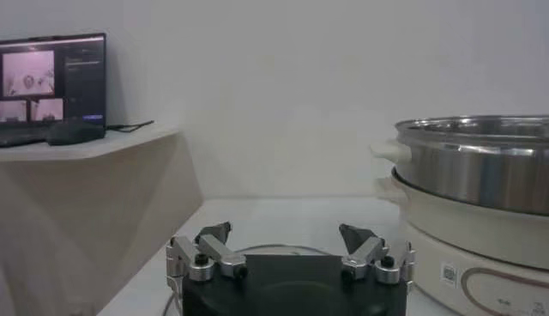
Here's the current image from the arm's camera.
Query: From where this photo was taken, how far away is the spot at pixel <218, 126>?
Result: 76.7 centimeters
Query: Find the depth of the spot at pixel <102, 59>.
Result: 73.9 centimeters
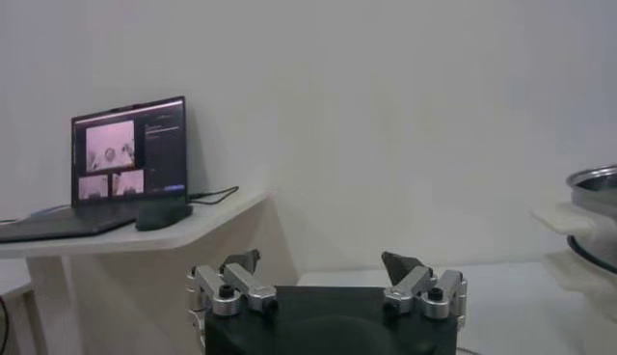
Query: From where this photo was taken, how far away is the spot at pixel <316, 232>?
Result: 74.9 centimeters
Query: Find the depth of the spot at pixel <121, 323>.
Result: 91.2 centimeters
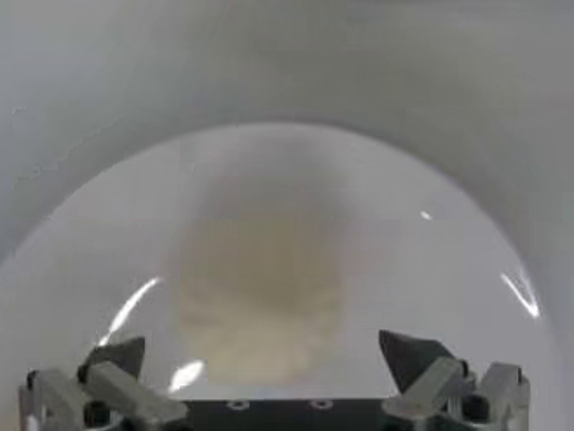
Query: From where this photo was taken, how far away is the spot at pixel <16, 159>?
Result: 25.6 centimeters
Query: Find the depth of the spot at pixel <346, 208>.
Result: 28.8 centimeters
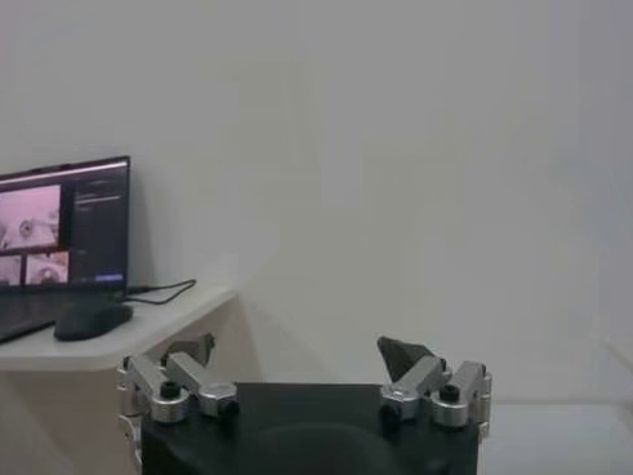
Query: From where this photo was taken, how far away is the spot at pixel <74, 355>?
Result: 41.5 centimeters
Query: Find the depth of the spot at pixel <622, 172>.
Result: 63.5 centimeters
